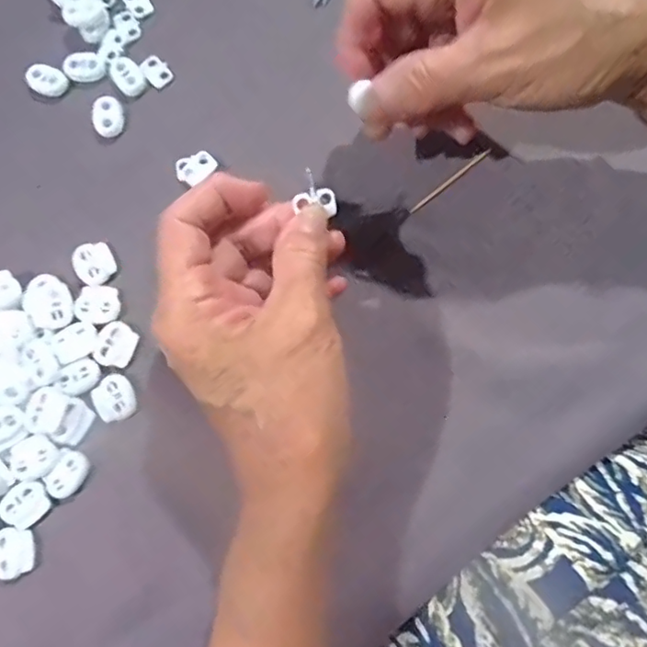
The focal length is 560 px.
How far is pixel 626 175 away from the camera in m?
0.292

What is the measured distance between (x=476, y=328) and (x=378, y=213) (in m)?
0.077

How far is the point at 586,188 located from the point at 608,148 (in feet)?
0.082

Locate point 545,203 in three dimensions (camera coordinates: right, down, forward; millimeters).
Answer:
(117, -63, 294)

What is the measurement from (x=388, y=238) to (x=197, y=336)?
0.126m

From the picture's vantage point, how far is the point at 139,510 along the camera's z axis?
27.1cm

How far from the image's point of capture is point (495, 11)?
0.677 feet

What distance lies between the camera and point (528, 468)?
0.279 meters

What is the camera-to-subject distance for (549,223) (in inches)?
11.49

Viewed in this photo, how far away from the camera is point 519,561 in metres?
0.263

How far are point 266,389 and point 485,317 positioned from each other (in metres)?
0.136

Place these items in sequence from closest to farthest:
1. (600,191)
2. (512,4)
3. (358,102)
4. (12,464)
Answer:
(512,4) < (358,102) < (12,464) < (600,191)

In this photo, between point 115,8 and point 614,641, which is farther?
point 115,8

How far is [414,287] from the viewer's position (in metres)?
0.282

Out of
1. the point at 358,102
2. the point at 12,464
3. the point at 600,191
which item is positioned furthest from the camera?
the point at 600,191

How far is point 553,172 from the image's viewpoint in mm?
294

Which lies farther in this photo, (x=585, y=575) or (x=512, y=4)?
(x=585, y=575)

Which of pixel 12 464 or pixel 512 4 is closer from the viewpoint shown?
pixel 512 4

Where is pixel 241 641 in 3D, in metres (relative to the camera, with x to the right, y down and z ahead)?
(-0.029, 0.114, 0.200)

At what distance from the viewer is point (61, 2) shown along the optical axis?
1.005 feet

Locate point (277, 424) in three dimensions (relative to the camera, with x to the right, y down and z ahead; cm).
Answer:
(-1.6, 3.5, 19.2)

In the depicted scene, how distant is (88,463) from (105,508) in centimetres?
2.3

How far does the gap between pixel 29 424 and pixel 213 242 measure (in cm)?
12.6
